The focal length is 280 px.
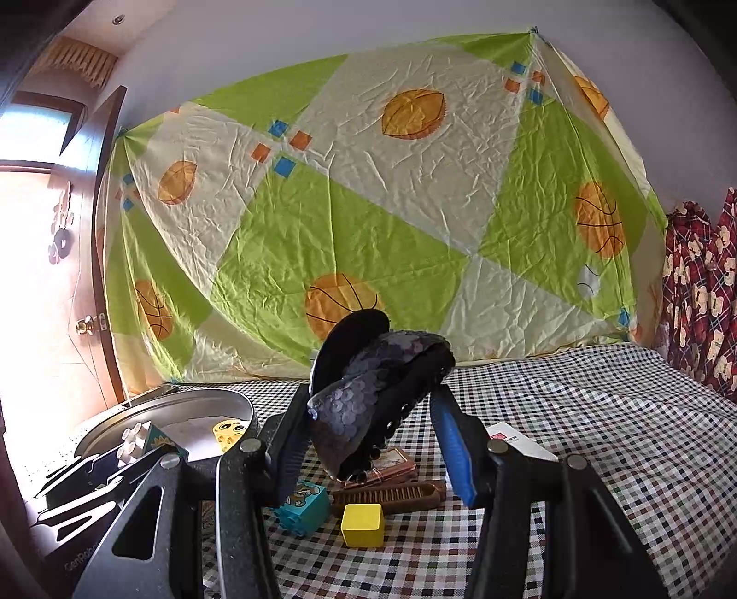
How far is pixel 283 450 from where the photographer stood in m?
0.077

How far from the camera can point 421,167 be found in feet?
1.509

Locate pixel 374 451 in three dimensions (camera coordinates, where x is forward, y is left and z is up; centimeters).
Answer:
(9.8, -0.1, -5.0)

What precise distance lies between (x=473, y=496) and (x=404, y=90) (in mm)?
633

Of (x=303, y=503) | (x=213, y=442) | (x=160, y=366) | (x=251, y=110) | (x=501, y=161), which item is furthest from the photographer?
(x=160, y=366)

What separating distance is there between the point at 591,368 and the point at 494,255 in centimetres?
26.8

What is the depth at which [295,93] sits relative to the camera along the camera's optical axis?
458 mm

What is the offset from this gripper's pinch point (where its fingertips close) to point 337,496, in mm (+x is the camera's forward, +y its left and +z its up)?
(86, 32, -124)

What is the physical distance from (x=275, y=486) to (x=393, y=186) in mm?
499

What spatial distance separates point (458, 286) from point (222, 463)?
1.554 ft

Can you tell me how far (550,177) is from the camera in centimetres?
42.5

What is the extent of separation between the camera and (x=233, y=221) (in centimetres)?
51.2

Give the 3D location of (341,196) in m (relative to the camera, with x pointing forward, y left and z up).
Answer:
(0.484, 0.056, 0.222)

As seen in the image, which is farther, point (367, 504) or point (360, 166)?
point (360, 166)

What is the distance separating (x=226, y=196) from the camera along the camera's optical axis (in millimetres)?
506

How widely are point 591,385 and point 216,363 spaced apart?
0.749m

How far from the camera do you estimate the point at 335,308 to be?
20.36 inches

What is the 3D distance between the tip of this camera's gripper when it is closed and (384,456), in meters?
0.172

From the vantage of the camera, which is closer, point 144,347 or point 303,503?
point 303,503

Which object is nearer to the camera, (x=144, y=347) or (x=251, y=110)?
(x=251, y=110)

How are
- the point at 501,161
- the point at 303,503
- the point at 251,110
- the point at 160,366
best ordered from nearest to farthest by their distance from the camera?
the point at 303,503, the point at 501,161, the point at 251,110, the point at 160,366

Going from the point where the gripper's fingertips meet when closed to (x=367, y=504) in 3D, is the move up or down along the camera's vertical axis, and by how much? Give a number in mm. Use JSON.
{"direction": "down", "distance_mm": 122}

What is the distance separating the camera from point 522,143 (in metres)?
0.423

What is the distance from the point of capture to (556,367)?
415 millimetres

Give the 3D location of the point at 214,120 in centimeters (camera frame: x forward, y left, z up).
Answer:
(48.2, 38.2, 47.9)

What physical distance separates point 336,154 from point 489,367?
19.49 inches

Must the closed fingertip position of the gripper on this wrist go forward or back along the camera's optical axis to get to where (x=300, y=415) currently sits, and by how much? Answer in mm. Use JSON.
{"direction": "back", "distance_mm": 33}
